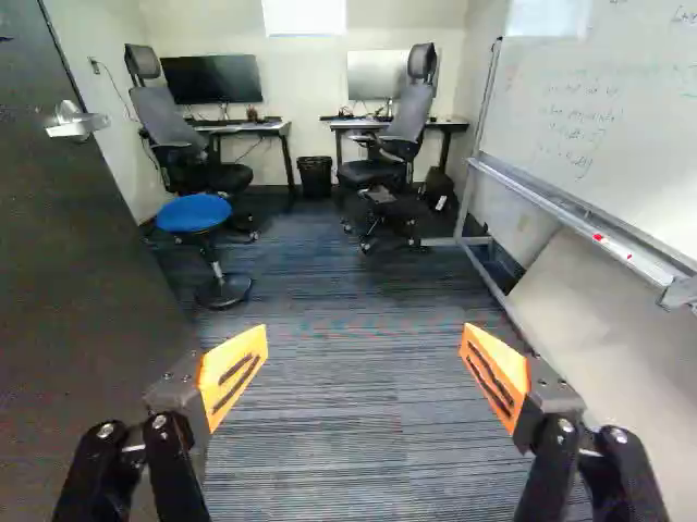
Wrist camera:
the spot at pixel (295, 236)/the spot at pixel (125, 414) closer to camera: spot at pixel (125, 414)
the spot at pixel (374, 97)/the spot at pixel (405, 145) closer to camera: spot at pixel (405, 145)
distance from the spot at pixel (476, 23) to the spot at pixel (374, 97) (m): 0.97
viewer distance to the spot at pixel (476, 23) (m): 2.05
